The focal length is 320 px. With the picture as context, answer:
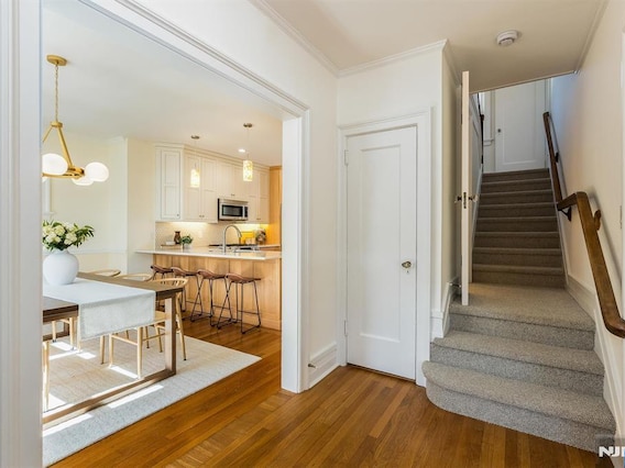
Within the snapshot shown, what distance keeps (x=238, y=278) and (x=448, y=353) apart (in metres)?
2.56

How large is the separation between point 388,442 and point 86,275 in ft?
11.1

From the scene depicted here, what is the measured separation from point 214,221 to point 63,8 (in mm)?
5123

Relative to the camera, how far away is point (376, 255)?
112 inches

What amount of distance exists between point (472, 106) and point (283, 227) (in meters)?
3.24

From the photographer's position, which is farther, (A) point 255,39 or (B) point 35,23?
(A) point 255,39

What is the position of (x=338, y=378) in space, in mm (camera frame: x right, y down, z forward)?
(223, 1243, 2738)

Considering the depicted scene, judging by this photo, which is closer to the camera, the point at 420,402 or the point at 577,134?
the point at 420,402

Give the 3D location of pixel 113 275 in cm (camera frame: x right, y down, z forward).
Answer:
(-245, 51, 394)

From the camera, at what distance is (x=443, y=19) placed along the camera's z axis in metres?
2.23

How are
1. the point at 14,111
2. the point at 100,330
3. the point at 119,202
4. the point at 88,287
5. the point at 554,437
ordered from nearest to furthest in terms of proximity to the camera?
1. the point at 14,111
2. the point at 554,437
3. the point at 100,330
4. the point at 88,287
5. the point at 119,202

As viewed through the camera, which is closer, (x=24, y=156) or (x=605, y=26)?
(x=24, y=156)

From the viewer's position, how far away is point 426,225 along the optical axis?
8.45 ft

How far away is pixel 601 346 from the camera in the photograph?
205 centimetres

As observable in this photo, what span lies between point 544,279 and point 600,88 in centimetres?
205

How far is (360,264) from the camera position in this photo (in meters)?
2.94

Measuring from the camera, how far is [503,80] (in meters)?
3.24

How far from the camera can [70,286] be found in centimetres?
280

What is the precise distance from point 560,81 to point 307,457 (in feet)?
15.1

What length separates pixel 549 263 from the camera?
3.61 meters

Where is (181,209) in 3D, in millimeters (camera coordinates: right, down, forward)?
(-2297, -434, 5579)

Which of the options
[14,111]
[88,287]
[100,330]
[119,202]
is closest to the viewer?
[14,111]

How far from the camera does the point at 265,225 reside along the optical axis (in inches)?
308
